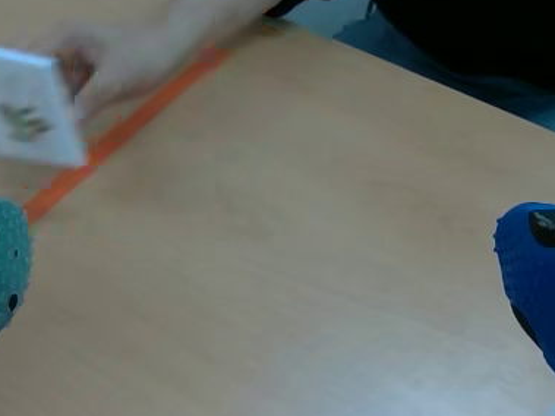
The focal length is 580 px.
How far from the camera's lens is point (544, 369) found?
1.349 feet

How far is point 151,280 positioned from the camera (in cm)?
43.0

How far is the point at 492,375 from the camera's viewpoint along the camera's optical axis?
405mm

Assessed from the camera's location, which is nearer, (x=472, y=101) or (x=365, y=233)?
(x=365, y=233)

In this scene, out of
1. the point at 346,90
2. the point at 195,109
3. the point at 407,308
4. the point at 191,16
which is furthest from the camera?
the point at 346,90

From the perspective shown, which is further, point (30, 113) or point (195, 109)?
point (195, 109)

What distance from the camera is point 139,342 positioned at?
0.40m

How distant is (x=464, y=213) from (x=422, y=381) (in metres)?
0.17

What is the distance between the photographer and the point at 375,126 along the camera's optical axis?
0.57 m

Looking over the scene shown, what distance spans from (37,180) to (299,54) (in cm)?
30.5

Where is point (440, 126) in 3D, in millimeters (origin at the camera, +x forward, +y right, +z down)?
(580, 167, -84)

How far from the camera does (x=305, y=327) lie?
1.368 ft

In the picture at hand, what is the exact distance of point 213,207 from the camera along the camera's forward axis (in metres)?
0.48

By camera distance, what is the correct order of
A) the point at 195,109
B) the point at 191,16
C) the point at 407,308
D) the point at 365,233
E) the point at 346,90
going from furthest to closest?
the point at 346,90 → the point at 195,109 → the point at 191,16 → the point at 365,233 → the point at 407,308

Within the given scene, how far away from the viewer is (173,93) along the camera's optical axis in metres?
0.57

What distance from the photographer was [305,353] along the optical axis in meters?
0.40

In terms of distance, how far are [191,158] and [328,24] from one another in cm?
77.4

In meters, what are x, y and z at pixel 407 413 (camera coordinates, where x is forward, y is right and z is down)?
(0.382, 0.089, 0.140)

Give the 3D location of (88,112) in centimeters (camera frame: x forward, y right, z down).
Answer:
(45.1, -14.5, -7.4)

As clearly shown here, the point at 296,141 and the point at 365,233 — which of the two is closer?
the point at 365,233

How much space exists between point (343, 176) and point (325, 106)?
0.320 ft

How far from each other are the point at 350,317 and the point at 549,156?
300 mm

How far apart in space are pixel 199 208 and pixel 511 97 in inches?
22.39
